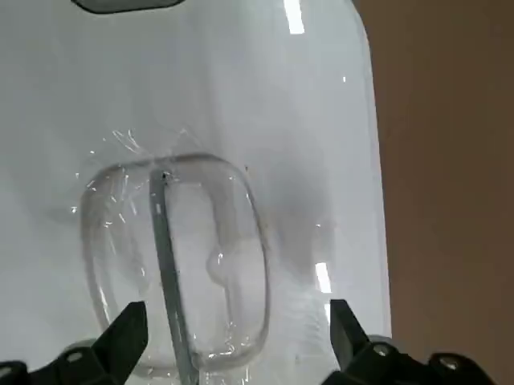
Q1. What's the horizontal offset of the lid at pixel x=201, y=143 from the tool tip in this view? Tell me briefly.
A1. 2.4 centimeters left.

Q2. How much approach distance remains between the fingertips and the lid at pixel x=201, y=143? Answer in a sentence.
A2. It's 3.3 centimeters.

Q3. Gripper-frame vertical error to the lid at pixel x=201, y=143? Tell me briefly.
A3. Estimate: 8.0 centimeters up.

